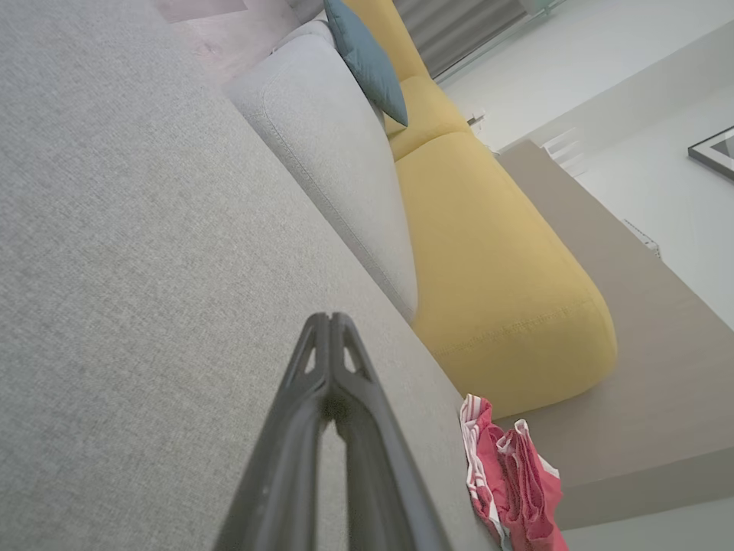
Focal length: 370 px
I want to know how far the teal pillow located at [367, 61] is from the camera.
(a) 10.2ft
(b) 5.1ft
b
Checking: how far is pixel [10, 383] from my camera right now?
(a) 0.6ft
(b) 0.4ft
b
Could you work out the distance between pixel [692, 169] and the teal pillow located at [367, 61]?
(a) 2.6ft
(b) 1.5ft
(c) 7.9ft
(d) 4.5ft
d
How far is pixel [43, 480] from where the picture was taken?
0.4ft.
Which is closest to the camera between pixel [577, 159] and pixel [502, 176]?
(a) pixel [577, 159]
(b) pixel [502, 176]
b
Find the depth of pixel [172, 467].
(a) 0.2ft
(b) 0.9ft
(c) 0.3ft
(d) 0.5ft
d
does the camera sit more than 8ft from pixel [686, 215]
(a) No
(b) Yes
a
